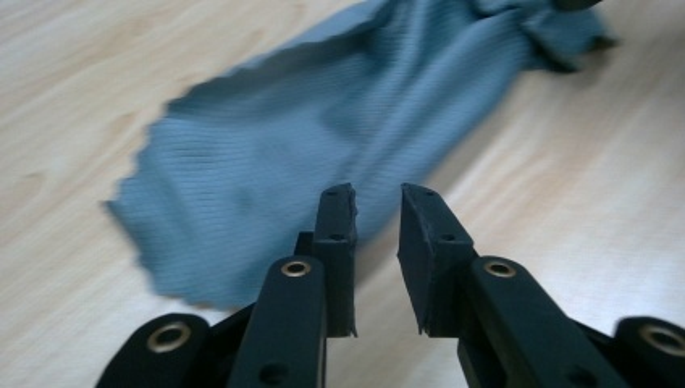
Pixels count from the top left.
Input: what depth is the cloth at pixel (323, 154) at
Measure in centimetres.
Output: 16.3 cm
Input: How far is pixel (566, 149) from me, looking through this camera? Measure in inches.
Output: 6.3 in
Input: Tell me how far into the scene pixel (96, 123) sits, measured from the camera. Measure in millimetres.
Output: 180 mm
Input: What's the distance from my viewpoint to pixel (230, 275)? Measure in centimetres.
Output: 12.8 cm
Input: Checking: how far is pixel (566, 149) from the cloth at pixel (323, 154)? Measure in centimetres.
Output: 11.1 cm
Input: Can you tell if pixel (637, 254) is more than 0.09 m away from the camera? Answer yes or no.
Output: yes
